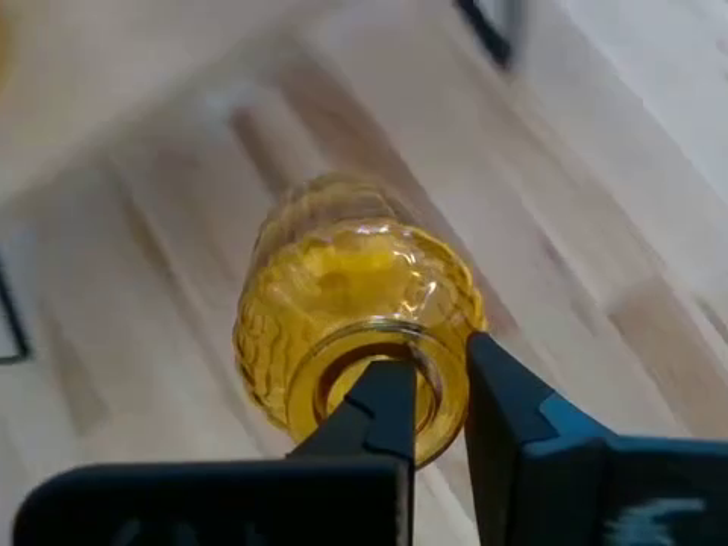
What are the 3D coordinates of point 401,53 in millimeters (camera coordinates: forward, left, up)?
(326, -25, 146)

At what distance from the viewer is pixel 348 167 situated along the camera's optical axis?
1.076ft

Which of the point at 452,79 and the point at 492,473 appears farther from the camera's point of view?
the point at 452,79

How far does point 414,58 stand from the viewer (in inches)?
12.74

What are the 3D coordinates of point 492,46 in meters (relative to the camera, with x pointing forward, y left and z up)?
(0.311, -0.082, 0.145)

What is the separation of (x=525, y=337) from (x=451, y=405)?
20.7cm

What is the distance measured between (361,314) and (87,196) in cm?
34.9

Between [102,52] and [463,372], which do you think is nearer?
[463,372]

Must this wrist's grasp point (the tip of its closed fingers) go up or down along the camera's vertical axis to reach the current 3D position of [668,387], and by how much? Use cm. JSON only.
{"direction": "down", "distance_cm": 4.6}

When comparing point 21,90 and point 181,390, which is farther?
point 181,390

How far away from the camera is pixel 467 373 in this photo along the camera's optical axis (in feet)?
0.306

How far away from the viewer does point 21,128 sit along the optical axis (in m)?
0.211

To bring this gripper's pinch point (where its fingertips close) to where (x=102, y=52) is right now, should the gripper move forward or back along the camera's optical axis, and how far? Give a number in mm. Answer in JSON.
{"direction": "forward", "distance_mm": 95}

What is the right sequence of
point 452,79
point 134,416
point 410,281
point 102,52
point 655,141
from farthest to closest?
1. point 134,416
2. point 452,79
3. point 655,141
4. point 102,52
5. point 410,281

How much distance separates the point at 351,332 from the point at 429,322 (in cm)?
1.7

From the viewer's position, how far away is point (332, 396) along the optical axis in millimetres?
101

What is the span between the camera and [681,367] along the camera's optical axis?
267mm

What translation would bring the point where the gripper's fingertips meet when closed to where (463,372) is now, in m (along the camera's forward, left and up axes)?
(-0.012, -0.005, -0.001)

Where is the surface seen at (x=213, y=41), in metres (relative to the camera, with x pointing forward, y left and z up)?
(0.192, 0.058, 0.090)

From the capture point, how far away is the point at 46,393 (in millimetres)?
370

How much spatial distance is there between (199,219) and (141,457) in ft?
0.560

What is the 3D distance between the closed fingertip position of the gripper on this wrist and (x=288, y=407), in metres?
0.034

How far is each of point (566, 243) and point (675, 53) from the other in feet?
0.426

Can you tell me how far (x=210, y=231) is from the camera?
1.143 feet

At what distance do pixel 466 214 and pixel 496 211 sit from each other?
1.9cm

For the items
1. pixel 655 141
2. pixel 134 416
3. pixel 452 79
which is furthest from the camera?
pixel 134 416

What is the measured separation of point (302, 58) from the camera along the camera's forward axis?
344mm
